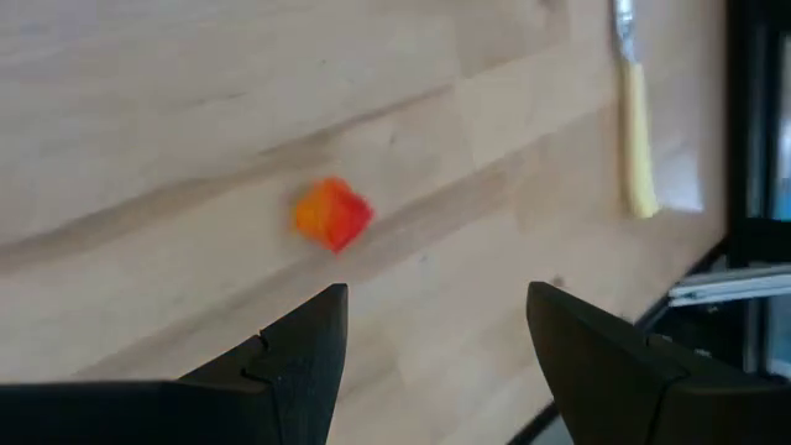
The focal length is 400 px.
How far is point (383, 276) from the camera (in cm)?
19.5
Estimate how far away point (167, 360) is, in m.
0.150
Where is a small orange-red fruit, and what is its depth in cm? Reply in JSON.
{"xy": [330, 213], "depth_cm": 15.1}
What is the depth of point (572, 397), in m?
0.083
